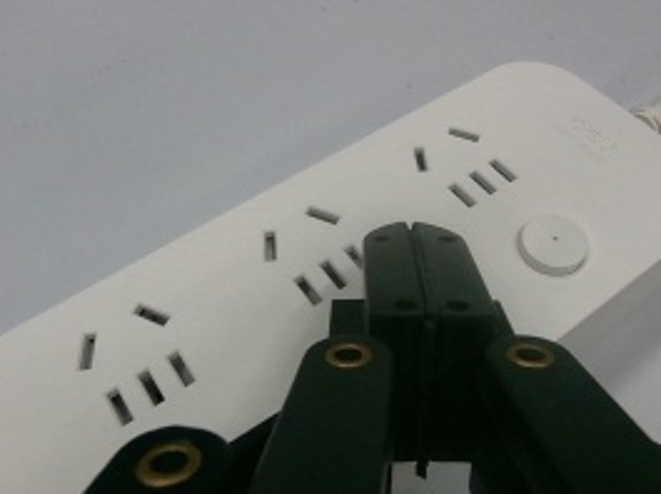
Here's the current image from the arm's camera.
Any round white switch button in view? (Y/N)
Y
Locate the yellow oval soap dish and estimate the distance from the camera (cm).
Can't see any yellow oval soap dish
